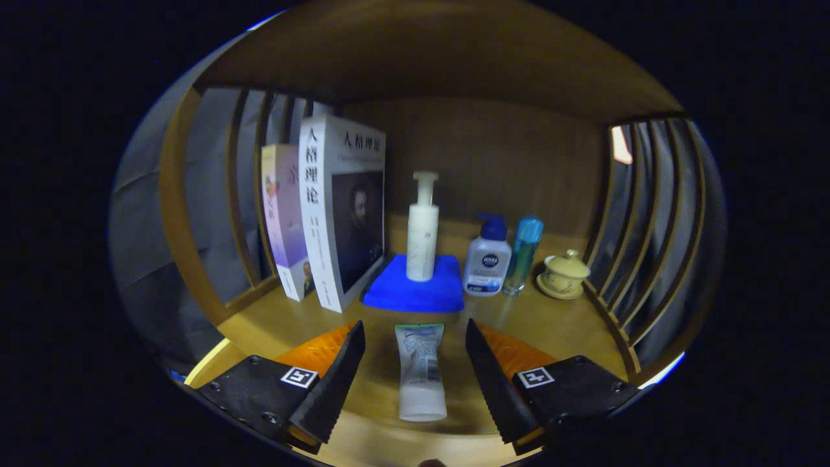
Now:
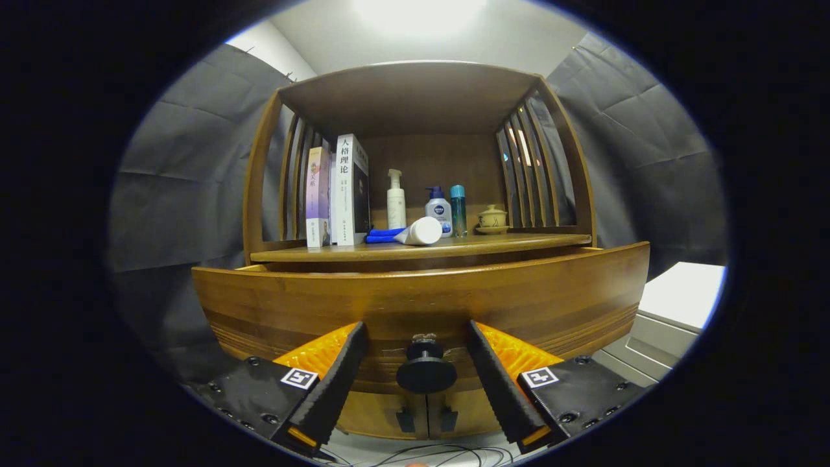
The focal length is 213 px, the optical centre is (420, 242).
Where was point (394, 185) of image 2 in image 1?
[422, 200]
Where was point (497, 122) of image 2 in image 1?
[613, 115]
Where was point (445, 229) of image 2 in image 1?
[490, 289]
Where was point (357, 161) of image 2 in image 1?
[347, 162]
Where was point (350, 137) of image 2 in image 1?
[321, 124]
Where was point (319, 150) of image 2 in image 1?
[273, 153]
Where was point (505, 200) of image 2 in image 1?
[594, 233]
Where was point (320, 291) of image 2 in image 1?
out of view
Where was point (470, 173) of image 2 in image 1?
[557, 180]
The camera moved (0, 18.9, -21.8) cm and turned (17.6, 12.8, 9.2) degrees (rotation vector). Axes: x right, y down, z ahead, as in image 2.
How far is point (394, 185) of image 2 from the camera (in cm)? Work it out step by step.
Same point in image 1: (422, 200)
Lens distortion: too large to triangulate
Depth ~ 49.9 cm
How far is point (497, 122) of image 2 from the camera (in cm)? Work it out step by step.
Same point in image 1: (613, 115)
Lens distortion: too large to triangulate
Depth ~ 49.2 cm
